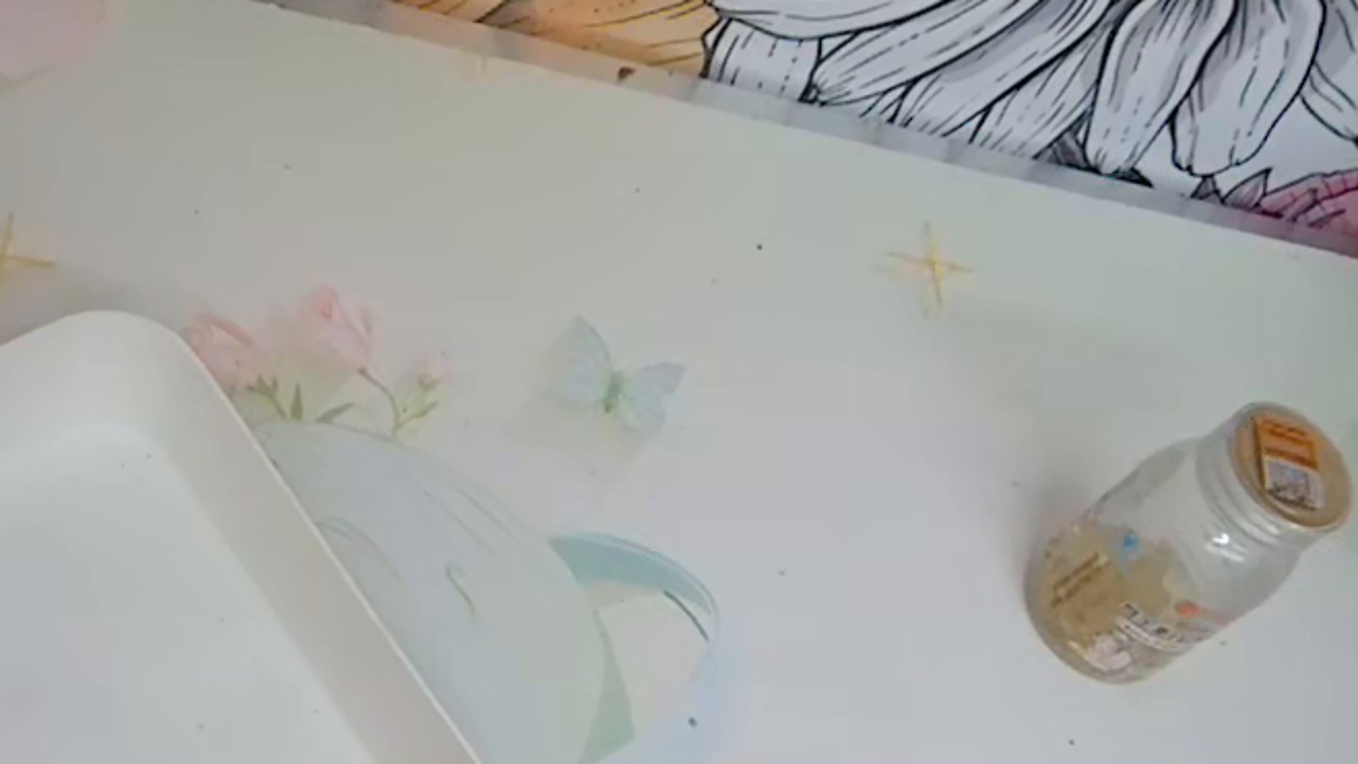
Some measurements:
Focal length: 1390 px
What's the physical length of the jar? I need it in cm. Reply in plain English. That's around 10.2 centimeters.
